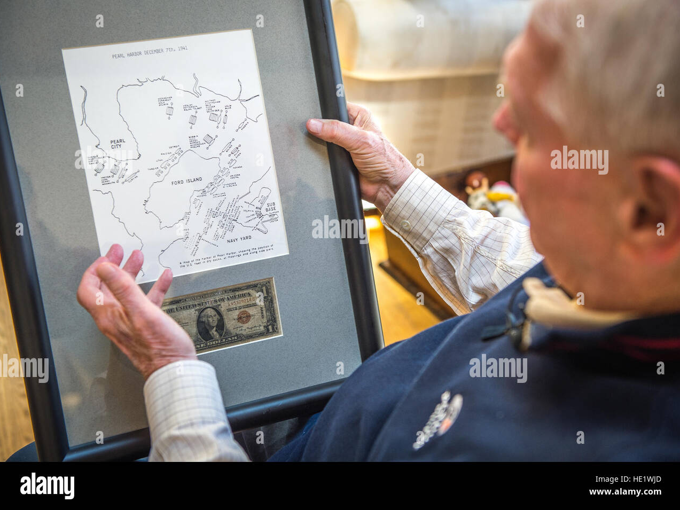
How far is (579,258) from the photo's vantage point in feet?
1.59

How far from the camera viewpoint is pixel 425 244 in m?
1.01

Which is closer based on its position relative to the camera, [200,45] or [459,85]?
[200,45]

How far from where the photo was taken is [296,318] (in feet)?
2.89

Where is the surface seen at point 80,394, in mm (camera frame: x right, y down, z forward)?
(-396, 214, 792)

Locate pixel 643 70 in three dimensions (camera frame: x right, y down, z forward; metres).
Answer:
(0.23, -0.14, 0.39)

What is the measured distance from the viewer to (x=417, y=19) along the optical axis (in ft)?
7.77

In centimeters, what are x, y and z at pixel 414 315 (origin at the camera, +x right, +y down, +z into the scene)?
(35, 28, 241)

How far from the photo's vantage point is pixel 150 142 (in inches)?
31.5

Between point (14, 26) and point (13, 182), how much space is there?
0.73 feet

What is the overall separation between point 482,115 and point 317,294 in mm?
2465

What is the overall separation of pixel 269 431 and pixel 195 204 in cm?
46

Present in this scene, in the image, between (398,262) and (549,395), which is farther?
(398,262)

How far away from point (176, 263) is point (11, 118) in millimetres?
310

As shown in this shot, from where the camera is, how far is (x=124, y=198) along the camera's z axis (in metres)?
0.79

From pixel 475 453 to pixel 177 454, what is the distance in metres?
0.38

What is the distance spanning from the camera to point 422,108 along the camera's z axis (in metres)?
2.77

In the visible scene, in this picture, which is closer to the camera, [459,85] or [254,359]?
[254,359]

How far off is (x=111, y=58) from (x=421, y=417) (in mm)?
678

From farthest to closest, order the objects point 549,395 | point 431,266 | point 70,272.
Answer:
point 431,266, point 70,272, point 549,395

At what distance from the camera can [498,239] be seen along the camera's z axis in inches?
38.3

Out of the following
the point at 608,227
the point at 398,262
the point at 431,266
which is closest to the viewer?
the point at 608,227

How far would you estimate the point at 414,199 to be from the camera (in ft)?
3.21
